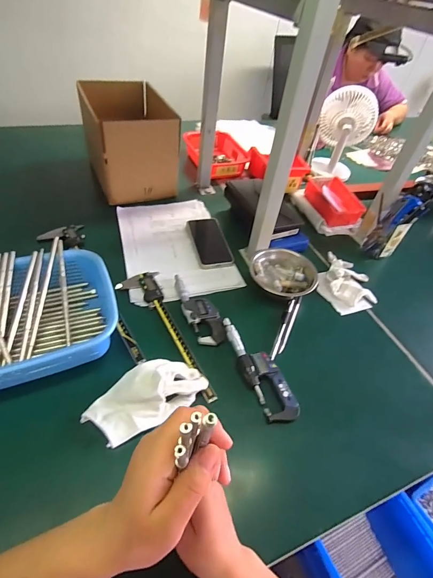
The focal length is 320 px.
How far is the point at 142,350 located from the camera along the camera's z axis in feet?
1.648

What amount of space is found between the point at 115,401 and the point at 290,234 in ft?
1.557

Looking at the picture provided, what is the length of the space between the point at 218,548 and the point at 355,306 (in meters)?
0.461

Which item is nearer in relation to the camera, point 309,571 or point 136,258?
point 136,258

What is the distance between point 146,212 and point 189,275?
0.756 feet

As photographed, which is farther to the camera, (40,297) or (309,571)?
(309,571)

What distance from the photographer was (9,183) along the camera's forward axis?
32.10 inches

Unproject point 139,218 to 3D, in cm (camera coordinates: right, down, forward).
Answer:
(-17.6, -16.2, 72.8)

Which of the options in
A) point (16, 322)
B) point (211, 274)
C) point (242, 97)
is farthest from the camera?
point (242, 97)

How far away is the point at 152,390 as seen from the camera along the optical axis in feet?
1.423

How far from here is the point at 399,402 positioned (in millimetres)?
482

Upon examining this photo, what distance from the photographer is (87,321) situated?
51.7 cm

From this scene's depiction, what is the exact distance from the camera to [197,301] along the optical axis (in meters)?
0.561

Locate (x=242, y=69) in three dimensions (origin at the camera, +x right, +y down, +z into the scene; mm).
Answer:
(117, -989, 1430)

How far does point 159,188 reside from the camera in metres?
0.767

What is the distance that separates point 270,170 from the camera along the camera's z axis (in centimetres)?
52.3

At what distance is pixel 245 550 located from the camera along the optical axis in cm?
31.8

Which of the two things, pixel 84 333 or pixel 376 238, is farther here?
pixel 376 238

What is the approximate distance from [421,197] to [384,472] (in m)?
0.538

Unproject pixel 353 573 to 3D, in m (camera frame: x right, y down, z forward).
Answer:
(0.328, 0.683, 0.762)

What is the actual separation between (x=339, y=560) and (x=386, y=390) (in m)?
0.571

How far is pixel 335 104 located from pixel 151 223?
0.621 m

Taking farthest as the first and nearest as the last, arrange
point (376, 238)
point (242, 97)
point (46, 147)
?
1. point (242, 97)
2. point (46, 147)
3. point (376, 238)
